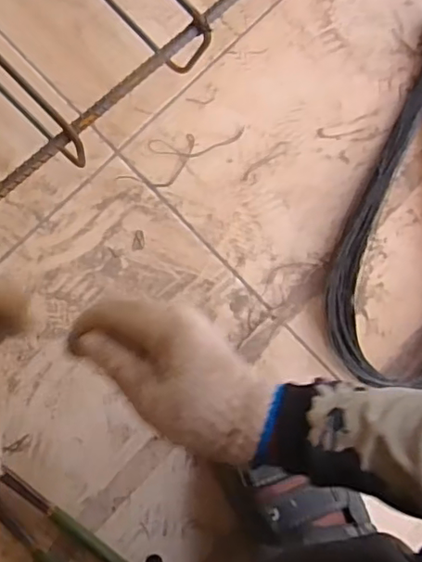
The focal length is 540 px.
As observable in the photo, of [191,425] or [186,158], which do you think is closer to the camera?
[191,425]

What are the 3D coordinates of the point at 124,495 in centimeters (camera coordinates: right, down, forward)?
(-8.9, 20.8, 55.1)

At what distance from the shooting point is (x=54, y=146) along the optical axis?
0.412 metres

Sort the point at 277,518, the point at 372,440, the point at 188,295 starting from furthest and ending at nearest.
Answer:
1. the point at 188,295
2. the point at 277,518
3. the point at 372,440

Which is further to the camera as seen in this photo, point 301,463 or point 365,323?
point 365,323

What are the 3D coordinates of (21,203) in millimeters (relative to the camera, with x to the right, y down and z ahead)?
(-198, -81, 530)

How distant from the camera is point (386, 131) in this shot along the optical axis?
61.9cm

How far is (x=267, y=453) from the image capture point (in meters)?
0.352

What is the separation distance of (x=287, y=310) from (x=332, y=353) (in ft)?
0.199

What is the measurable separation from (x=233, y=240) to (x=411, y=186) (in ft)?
0.673

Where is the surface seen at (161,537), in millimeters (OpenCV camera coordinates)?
(-54, 246, 560)

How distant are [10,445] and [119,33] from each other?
1.459 feet

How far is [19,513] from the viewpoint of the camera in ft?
1.669

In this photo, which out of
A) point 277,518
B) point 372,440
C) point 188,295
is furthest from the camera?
point 188,295

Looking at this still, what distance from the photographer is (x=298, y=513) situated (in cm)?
51.9

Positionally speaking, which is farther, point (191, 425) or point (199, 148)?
point (199, 148)

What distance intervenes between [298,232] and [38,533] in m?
0.395

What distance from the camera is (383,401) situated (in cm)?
35.6

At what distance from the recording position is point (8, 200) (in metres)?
0.525

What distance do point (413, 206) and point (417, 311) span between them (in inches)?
4.39

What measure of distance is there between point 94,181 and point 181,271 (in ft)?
0.433

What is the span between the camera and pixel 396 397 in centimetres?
35.6

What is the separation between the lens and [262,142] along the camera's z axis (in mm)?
590
